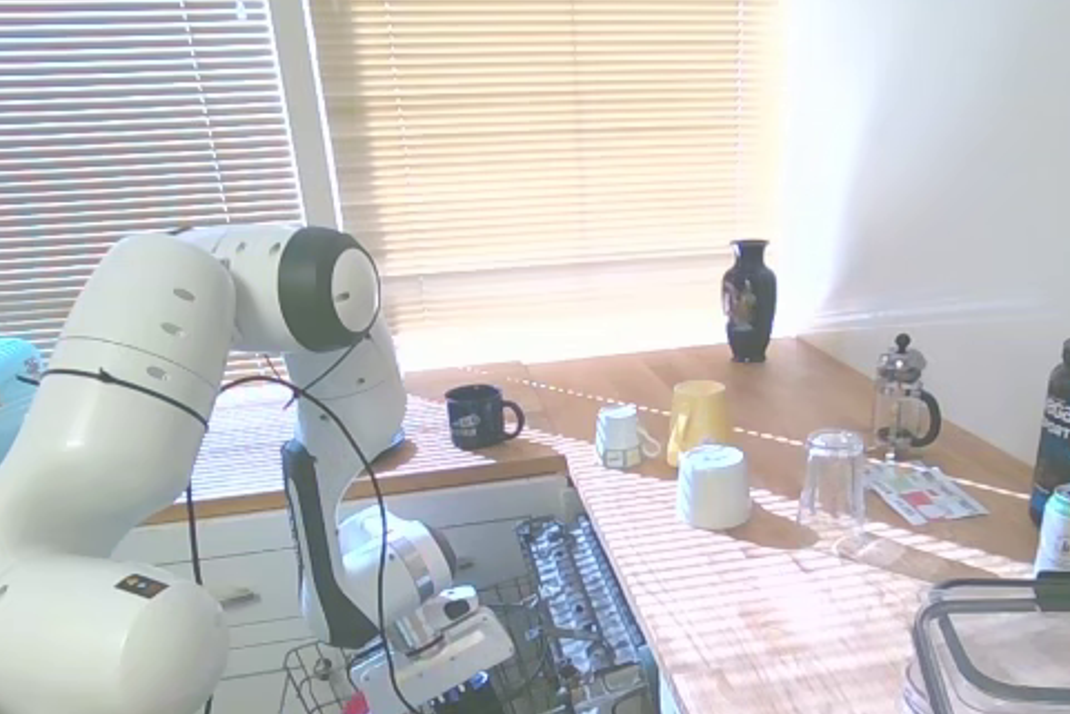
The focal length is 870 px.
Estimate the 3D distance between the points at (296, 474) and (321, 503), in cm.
3.9
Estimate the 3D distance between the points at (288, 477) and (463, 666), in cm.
36.5
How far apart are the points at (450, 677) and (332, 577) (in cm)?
25.6
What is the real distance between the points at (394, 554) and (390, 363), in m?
0.224
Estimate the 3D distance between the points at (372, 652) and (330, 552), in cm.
23.9
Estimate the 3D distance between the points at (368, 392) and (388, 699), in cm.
44.2
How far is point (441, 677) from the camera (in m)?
1.119
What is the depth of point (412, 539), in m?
1.005
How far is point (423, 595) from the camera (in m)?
1.006
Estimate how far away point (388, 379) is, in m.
0.875
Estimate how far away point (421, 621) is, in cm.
108.4
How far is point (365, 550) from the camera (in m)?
0.996
